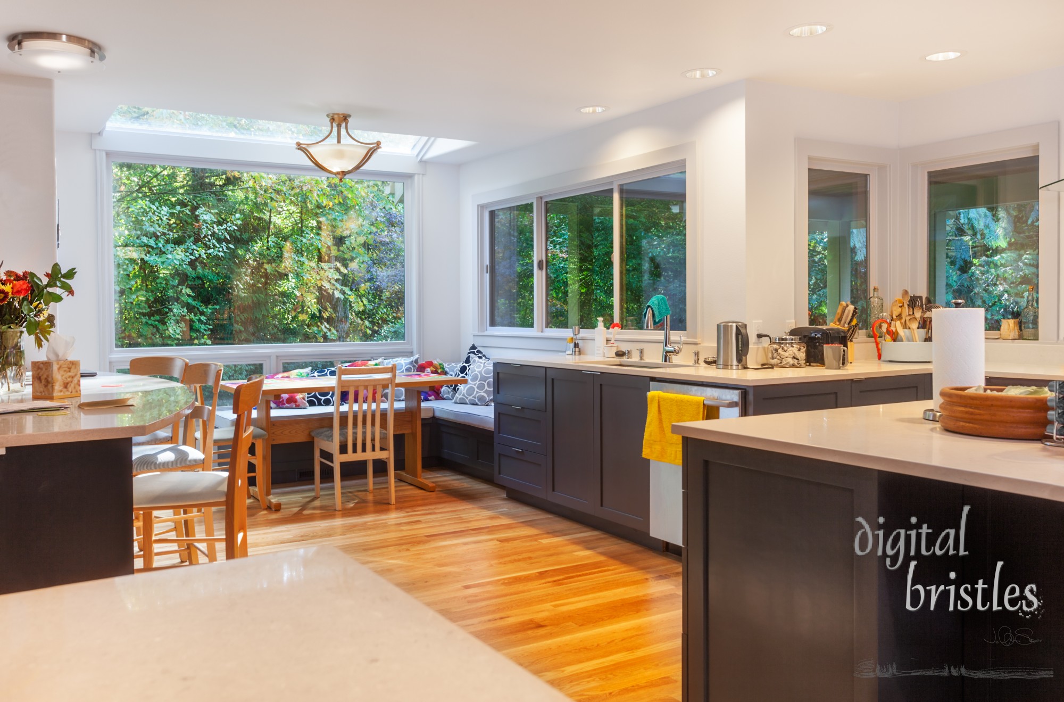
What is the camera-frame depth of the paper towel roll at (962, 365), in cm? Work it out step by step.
Edges: (936, 309), (937, 410)
Physical span parallel to the image plane: about 24.7 cm
Span in pixels = sqrt((937 - 936)^2 + (410 - 309)^2) = 101 px
Focal length: about 790 px
Distance = focal length * physical span / span in pixels = 790 * 24.7 / 101 = 193.2 cm
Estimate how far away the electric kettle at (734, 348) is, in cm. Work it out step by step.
Edges: (732, 321), (732, 369)
Physical span parallel to the image plane: about 24.7 cm
Span in pixels = 369 - 321 = 48 px
Distance = focal length * physical span / span in pixels = 790 * 24.7 / 48 = 406.5 cm
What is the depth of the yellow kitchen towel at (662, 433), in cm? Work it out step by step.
Edges: (677, 394), (667, 463)
Physical span parallel to the image plane: about 33.2 cm
Span in pixels = sqrt((677 - 667)^2 + (463 - 394)^2) = 70 px
Distance = focal length * physical span / span in pixels = 790 * 33.2 / 70 = 374.7 cm
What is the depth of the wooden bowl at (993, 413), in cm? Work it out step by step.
Edges: (938, 407), (1048, 416)
Physical span parallel to the image plane: about 24.5 cm
Span in pixels = sqrt((1048 - 938)^2 + (416 - 407)^2) = 110 px
Distance = focal length * physical span / span in pixels = 790 * 24.5 / 110 = 176.0 cm
